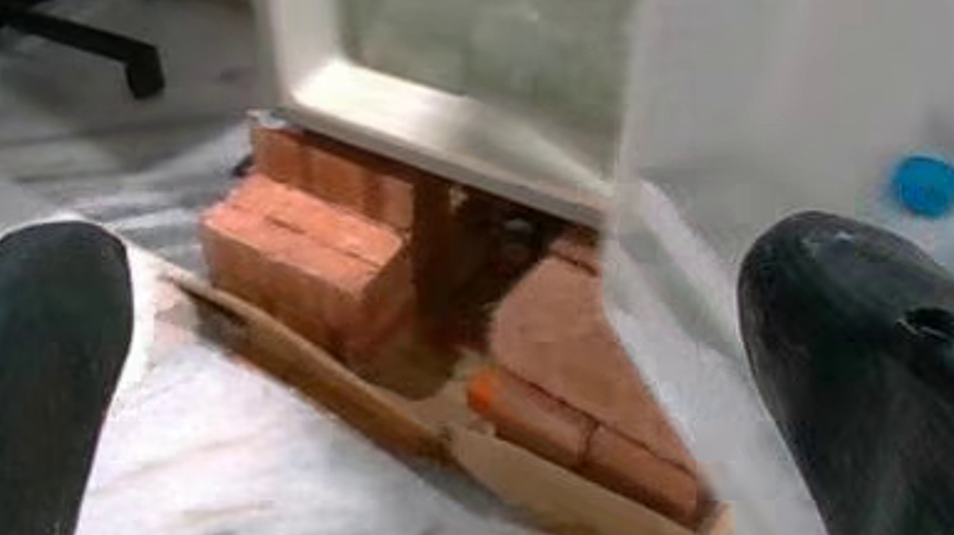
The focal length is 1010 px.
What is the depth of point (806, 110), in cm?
51.1
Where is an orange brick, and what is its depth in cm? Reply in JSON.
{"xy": [531, 419], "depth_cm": 85.3}
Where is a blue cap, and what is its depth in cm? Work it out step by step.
Position in the image: (927, 184)
Endpoints: (917, 213), (936, 156)
Size in pixels = sqrt((936 - 917)**2 + (213 - 156)**2) = 60 px
Actual size ~ 2.6 cm
Distance from the camera = focal length * actual size / size in pixels = 1010 * 2.6 / 60 = 43.8 cm
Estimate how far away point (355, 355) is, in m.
0.99
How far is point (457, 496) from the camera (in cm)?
91.4
